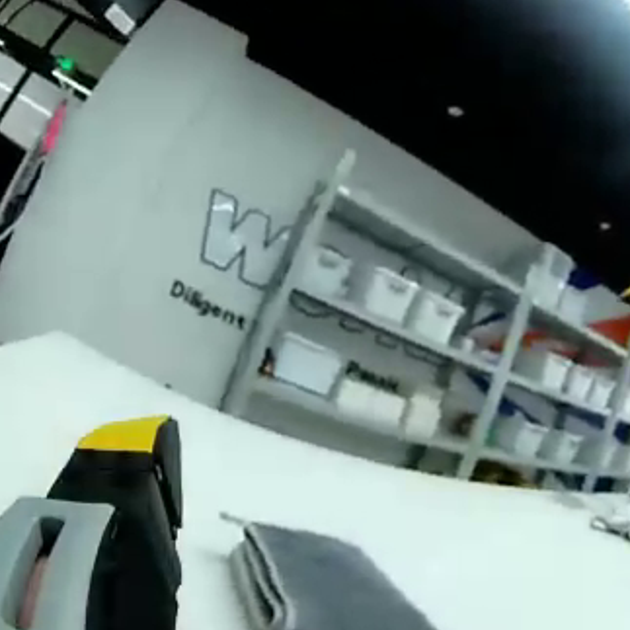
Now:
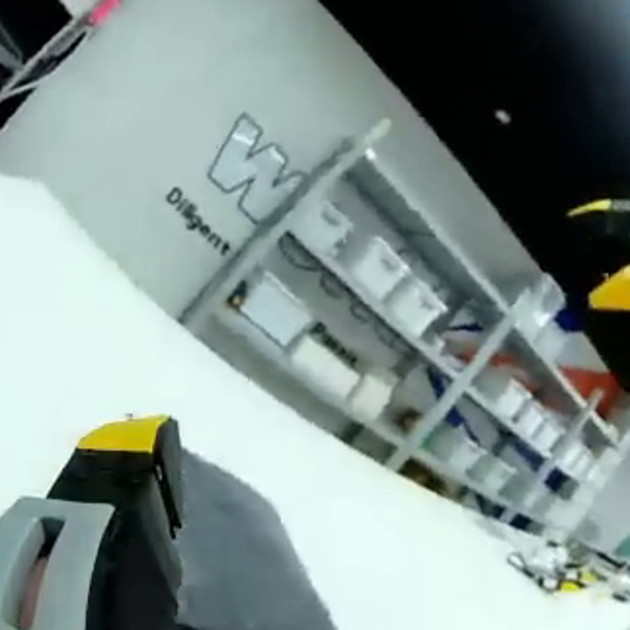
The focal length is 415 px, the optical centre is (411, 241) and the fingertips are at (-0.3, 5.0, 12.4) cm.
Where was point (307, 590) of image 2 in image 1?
[403, 603]
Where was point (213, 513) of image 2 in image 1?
[312, 566]
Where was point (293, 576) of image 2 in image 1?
[390, 596]
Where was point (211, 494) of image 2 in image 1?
[306, 552]
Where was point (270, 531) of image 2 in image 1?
[362, 567]
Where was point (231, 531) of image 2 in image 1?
[332, 577]
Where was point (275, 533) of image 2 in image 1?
[367, 568]
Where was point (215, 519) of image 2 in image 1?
[315, 570]
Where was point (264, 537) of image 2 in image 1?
[359, 573]
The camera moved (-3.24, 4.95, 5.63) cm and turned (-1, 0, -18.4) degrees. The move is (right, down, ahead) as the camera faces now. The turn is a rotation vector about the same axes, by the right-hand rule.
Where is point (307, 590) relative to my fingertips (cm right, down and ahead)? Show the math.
Same point in image 1: (403, 603)
Lens distortion: too large to triangulate
Estimated depth: about 21.1 cm
Right of the camera: about -7.5 cm
Down from the camera: about 25.1 cm
From the fingertips = (right, down, depth) - fingertips = (-7.5, 25.1, 21.1) - (-0.3, 5.0, 12.4) = (-7.2, 20.1, 8.7) cm
Would closing now pinch that exact spot? no
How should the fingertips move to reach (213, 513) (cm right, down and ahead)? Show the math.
Same point in image 1: (312, 566)
Lens distortion: too large to triangulate
Estimated depth: about 22.8 cm
Right of the camera: about -14.5 cm
Down from the camera: about 19.9 cm
From the fingertips = (right, down, depth) - fingertips = (-14.5, 19.9, 22.8) - (-0.3, 5.0, 12.4) = (-14.2, 14.9, 10.4) cm
Would closing now pinch that exact spot? no
